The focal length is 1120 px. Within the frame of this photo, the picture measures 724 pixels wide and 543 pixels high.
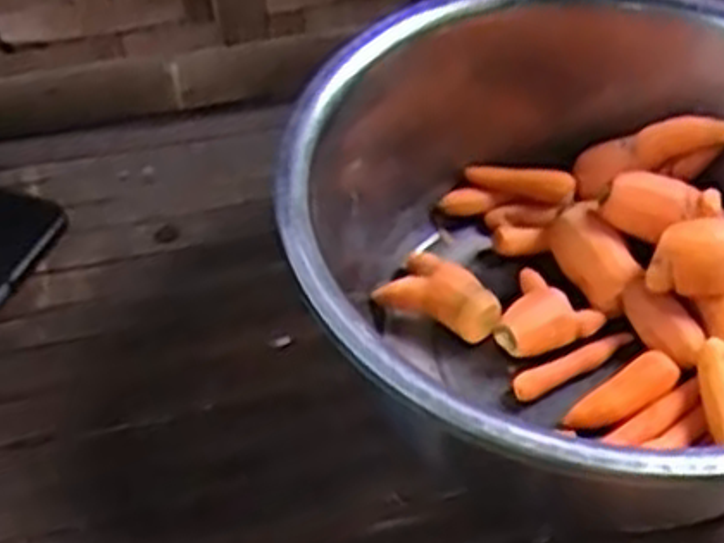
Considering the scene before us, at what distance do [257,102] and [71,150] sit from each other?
0.380 ft

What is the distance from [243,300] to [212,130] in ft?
0.468

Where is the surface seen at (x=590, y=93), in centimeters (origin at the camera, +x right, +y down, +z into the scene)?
(13.7, -10.6, 65.9)

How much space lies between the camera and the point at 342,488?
0.546m

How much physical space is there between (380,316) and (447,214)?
7.9 centimetres

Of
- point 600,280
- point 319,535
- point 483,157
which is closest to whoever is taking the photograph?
point 319,535

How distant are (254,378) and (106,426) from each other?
0.077 m

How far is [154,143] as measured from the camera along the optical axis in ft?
2.291

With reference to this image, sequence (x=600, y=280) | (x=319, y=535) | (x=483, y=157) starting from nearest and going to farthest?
(x=319, y=535)
(x=600, y=280)
(x=483, y=157)

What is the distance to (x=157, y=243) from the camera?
0.651 meters

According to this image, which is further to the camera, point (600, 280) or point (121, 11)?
point (121, 11)

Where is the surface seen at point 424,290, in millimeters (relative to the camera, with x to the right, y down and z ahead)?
(33, 10, 593)

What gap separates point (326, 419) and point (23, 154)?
0.867 ft

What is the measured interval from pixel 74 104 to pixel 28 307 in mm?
136

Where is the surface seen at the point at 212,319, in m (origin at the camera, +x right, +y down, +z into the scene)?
(-0.080, 0.026, 0.612)

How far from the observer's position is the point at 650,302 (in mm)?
577

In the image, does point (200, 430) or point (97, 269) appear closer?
point (200, 430)

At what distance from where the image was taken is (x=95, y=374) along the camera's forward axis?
594 mm

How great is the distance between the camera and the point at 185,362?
1.957ft

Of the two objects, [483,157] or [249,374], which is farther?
[483,157]

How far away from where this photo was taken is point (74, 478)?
54.6 cm

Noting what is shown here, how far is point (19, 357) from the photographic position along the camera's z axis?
59.9 cm

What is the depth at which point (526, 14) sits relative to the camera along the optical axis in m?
0.595
